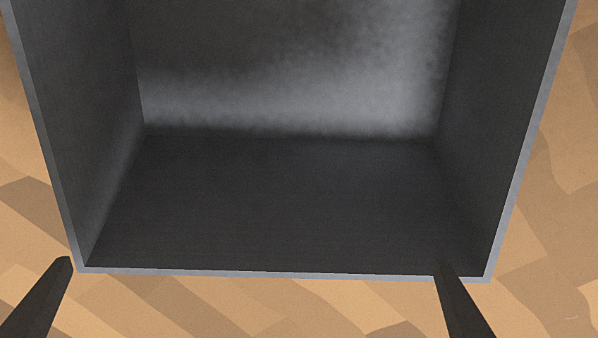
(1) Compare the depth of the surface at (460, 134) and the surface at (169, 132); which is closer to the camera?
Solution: The surface at (460, 134).
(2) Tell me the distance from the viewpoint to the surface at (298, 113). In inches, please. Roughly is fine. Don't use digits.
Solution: Ten inches.
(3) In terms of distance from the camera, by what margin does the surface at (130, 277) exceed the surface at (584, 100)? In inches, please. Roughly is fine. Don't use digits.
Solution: Three inches.
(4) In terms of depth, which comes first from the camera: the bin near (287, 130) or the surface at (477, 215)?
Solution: The surface at (477, 215).
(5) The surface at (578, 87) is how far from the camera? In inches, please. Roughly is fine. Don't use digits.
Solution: Ten inches.
